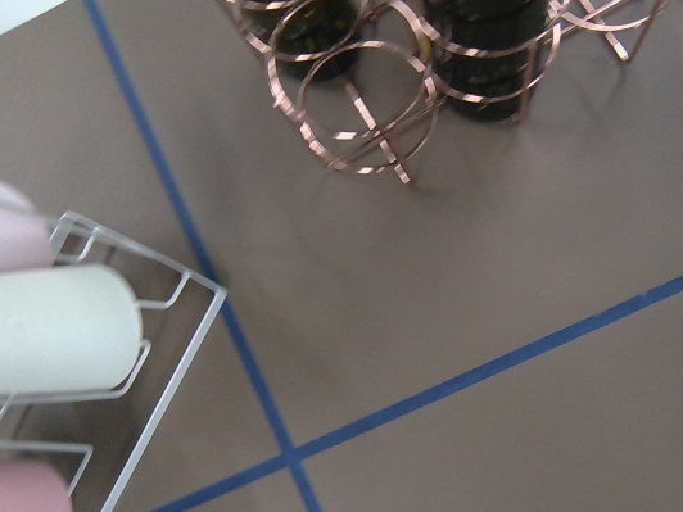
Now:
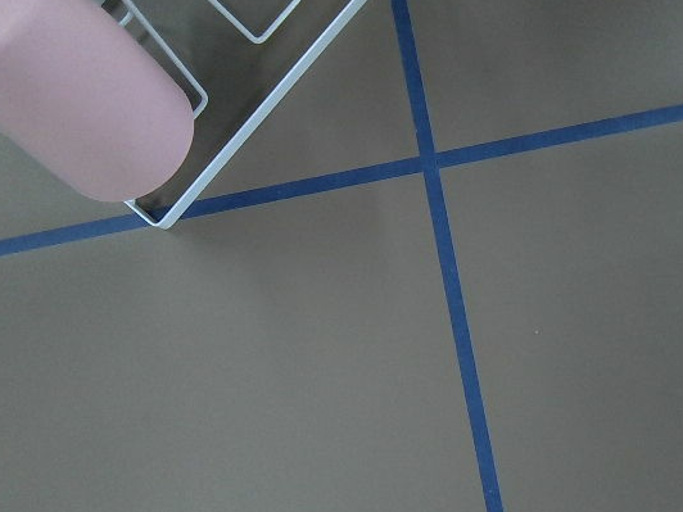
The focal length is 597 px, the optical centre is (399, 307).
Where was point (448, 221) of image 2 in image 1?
[318, 505]
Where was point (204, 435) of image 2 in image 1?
out of view
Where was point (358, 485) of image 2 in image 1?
out of view
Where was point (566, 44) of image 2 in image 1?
[383, 330]
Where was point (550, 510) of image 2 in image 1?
out of view
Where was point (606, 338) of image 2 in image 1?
out of view
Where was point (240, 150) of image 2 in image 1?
[131, 480]
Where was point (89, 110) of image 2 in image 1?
out of view
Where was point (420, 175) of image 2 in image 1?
[286, 470]
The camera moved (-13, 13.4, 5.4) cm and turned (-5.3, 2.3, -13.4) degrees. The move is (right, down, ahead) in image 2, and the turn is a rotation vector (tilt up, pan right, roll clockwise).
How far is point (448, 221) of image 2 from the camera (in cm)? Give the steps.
In image 1: (318, 505)
Lens distortion: small
Corrected for the turn = (318, 505) rotated by (5.3, -2.3, 13.4) degrees = (259, 421)
Shift in y = 421 − 221 = 200 px
Pixels from centre = 421 − 307 = 114 px
Depth = (focal length × move down − pixels from centre × move ahead) / shift = (597 × 13.4 − 114 × 5.4) / 200 = (7999.8 − 615.6) / 200 = 7384.2 / 200 = 36.9 cm
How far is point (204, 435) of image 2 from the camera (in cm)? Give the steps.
In image 1: out of view, so can't triangulate
Estimated depth ≈ 37.6 cm
